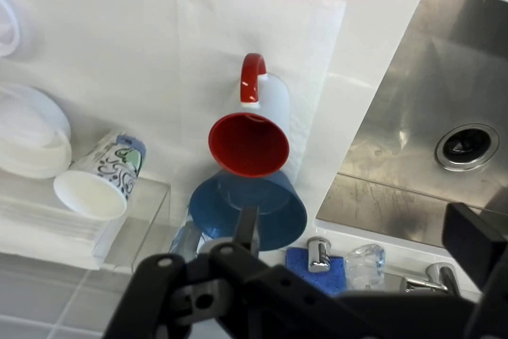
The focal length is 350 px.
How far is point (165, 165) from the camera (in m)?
0.561
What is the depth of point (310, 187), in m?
0.558
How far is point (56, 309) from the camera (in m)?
0.534
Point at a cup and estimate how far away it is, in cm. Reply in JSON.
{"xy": [95, 185], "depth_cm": 43.4}
